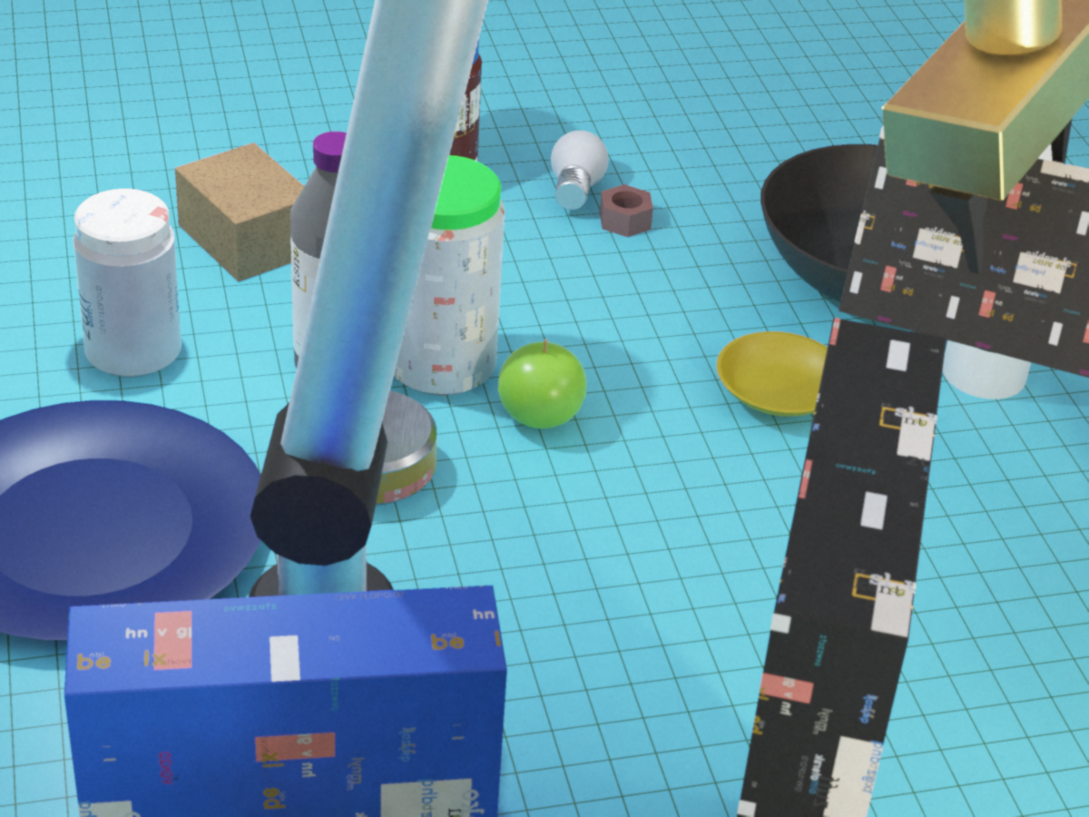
Q1. Checking: how far is the jar at (127,282) from the box at (239,209)?
A1. 0.15 metres

Q2. Do you think the jar at (127,282) or the bulb at (577,167) is closer to the camera?
A2. The jar is nearer.

Q3. Is the camera more than 1 metre away from the spot at (781,34)? Return a boolean.
A3. True

Q4. Looking at this photo, what's the depth of the box at (239,209)?
A4. Maybe 1.48 metres.

